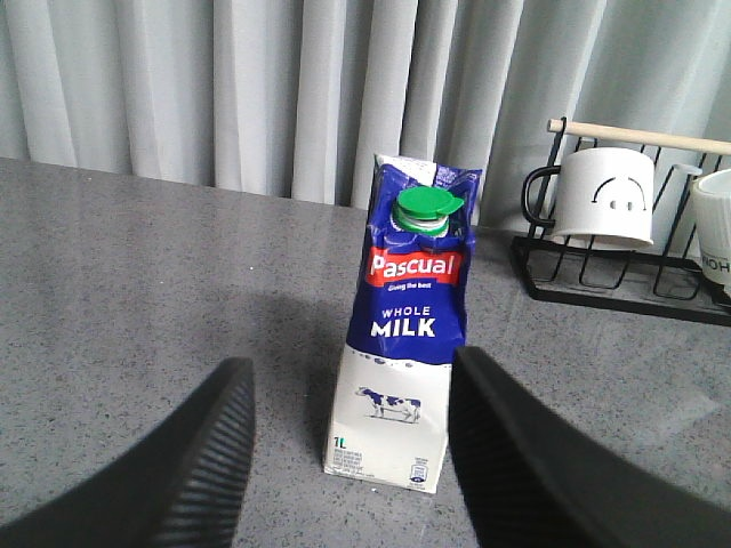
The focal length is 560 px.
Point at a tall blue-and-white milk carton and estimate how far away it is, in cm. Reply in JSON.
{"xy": [404, 341], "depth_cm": 31.0}
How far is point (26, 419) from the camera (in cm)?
38.3
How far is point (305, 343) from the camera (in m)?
0.49
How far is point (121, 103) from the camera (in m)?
0.74
